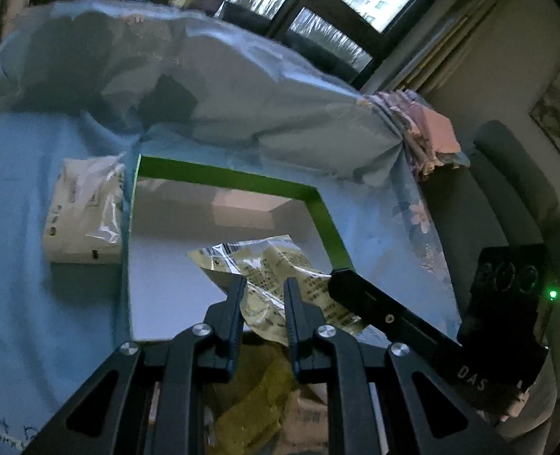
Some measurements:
How far away from the viewer does the spot at (392, 189) sit? Use a full sentence. In camera coordinates, the spot at (392, 189) has a depth of 28.4 inches.
I'd like the distance from the camera to the spot at (406, 398). Use a full sentence. Along the camera's viewing axis, the spot at (406, 398) is 1.8 inches out.
Find the real distance, not the image one, between the spot at (410, 275) and the spot at (395, 338). Use a full sentence. The segment joining the spot at (410, 275) and the spot at (395, 338) has a length of 20.9 inches.
